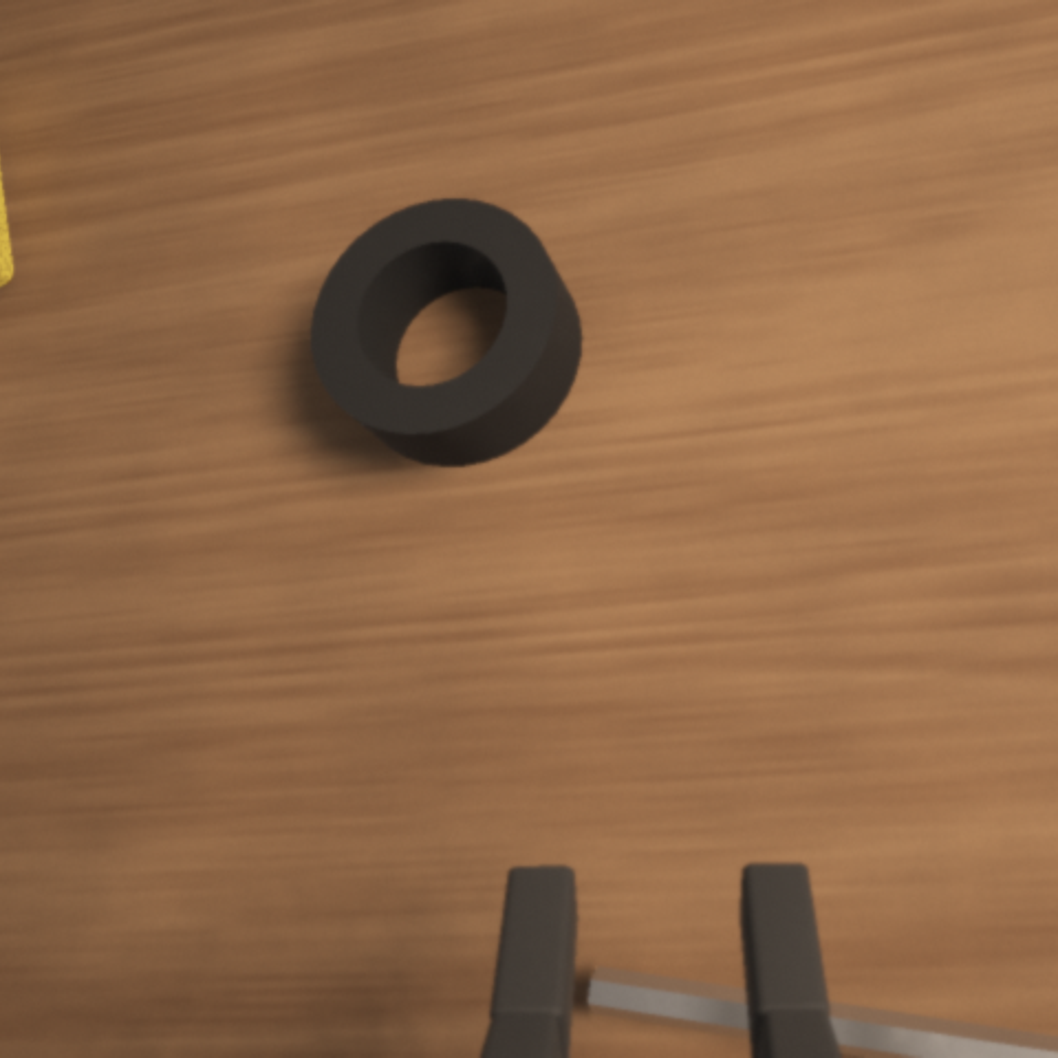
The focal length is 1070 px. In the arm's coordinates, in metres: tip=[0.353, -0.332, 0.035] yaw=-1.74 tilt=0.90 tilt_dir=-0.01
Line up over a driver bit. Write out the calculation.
Driver bit: at (849, 1021)
Going straight down, the gripper lands at: (728, 879)
Gap right in the image ≈ 0.021 m
Gap up in the image ≈ -0.022 m
Image right, in the arm's axes = (cos(yaw), sin(yaw)) = (cos(-1.74), sin(-1.74)) = (-0.168, -0.986)
Image up, in the arm's axes = (-sin(yaw), cos(yaw)) = (0.986, -0.168)
Move = gap right × image right + gap up × image up = 0.021 × (-0.168, -0.986) + (-0.022) × (0.986, -0.168) = (-0.025, -0.017) m
New position = tip + move = (0.353, -0.332) + (-0.025, -0.017) = (0.328, -0.349) m
Length of the move = √((-0.025)² + (-0.017)²) = 0.030 m
Lined up to begin with (within 0.02 m)? 0.030 ≥ 0.02, so no
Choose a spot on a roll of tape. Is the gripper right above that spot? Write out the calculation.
Roll of tape: at (413, 281)
Going straight down, the gripper lands at: (728, 879)
Gap right in the image ≈ -0.062 m
Gap up in the image ≈ 0.122 m
Image right, in the arm's axes = (cos(yaw), sin(yaw)) = (cos(-1.74), sin(-1.74)) = (-0.168, -0.986)
Image up, in the arm's axes = (-sin(yaw), cos(yaw)) = (0.986, -0.168)
Move = gap right × image right + gap up × image up = -0.062 × (-0.168, -0.986) + 0.122 × (0.986, -0.168) = (0.131, 0.041) m
New position = tip + move = (0.353, -0.332) + (0.131, 0.041) = (0.484, -0.291) m
Length of the move = √(0.131² + 0.041²) = 0.137 m
Lined up (within 0.02 m)? 0.137 ≥ 0.02, so no
